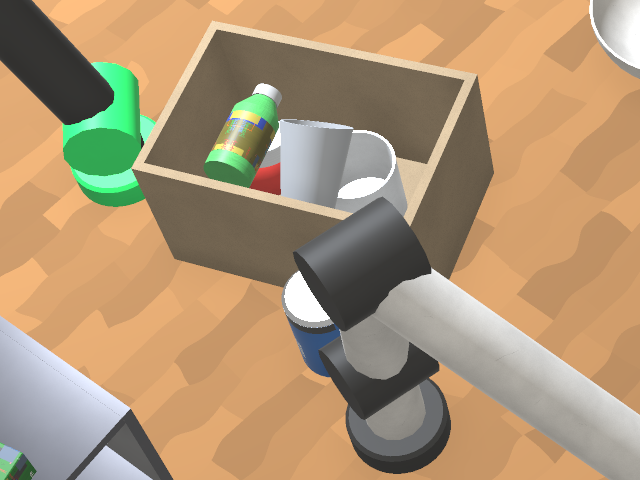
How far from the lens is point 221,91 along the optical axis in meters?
1.79

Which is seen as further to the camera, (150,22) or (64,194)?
(150,22)

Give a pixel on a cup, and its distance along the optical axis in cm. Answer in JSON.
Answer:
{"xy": [313, 160], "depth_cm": 163.9}

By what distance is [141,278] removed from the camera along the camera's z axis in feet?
5.89

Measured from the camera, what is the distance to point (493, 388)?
1.34 meters

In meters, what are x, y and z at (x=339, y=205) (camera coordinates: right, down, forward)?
(0.020, -0.036, 1.708)

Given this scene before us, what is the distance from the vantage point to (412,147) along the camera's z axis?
1.79 m

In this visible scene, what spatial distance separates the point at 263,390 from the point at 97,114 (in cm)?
34.6

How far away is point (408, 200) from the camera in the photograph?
1.78 metres

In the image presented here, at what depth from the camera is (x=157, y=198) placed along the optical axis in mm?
1695

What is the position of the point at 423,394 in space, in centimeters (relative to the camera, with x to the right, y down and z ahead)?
(10.1, 15.1, 161.3)

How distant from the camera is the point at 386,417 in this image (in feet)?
5.09

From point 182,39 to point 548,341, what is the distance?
613 millimetres

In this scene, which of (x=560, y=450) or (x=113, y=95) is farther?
(x=113, y=95)

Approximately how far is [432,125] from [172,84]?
36.2 centimetres

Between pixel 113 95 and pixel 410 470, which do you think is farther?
pixel 113 95

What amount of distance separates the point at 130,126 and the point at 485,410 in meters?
0.49

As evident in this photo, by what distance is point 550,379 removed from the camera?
1340mm
